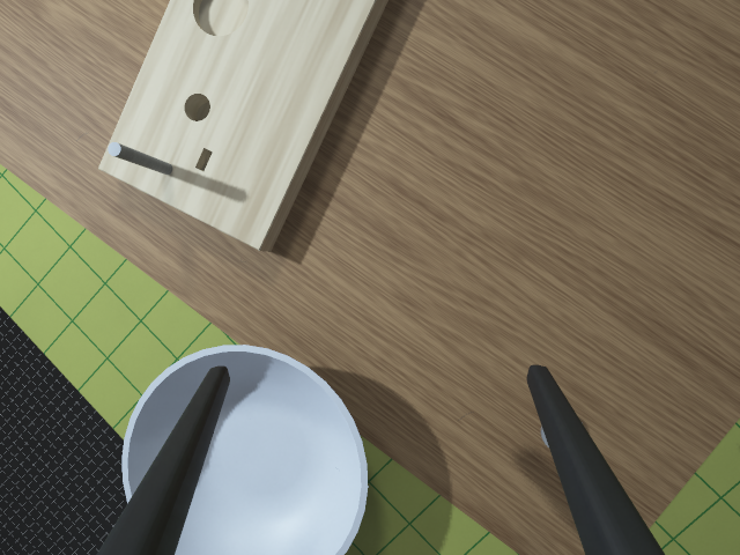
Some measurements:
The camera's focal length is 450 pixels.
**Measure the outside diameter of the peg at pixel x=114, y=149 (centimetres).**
0.6 centimetres

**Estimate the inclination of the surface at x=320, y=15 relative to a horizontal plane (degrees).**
0°

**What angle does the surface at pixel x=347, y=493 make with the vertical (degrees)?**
37°

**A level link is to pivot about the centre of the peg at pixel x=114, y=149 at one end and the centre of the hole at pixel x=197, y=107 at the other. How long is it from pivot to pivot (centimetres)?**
3.3 centimetres

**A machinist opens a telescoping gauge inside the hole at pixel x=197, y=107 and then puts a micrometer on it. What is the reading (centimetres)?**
1.3 centimetres

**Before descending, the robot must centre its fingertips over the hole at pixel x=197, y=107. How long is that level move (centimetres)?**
14.6 centimetres

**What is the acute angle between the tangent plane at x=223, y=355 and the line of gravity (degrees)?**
28°

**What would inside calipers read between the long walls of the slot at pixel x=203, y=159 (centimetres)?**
0.5 centimetres

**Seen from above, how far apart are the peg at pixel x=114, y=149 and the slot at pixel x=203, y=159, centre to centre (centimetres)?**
1.9 centimetres

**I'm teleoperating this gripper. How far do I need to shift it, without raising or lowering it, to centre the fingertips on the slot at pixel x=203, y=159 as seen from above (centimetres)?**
12.6 centimetres

